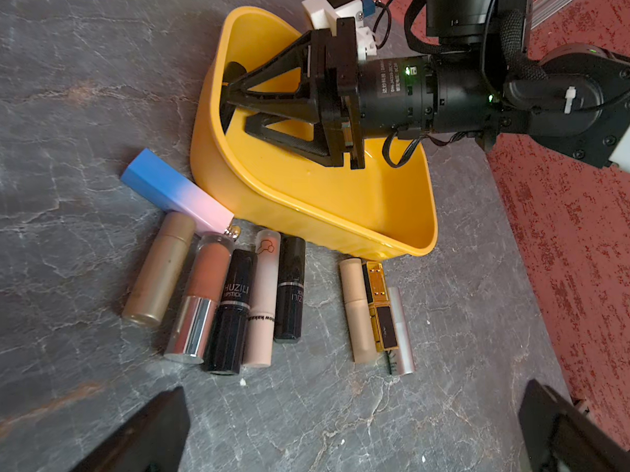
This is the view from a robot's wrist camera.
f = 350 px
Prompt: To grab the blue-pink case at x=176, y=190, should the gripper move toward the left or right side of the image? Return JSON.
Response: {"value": "left"}

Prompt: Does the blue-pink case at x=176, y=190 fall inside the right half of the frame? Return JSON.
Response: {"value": "no"}

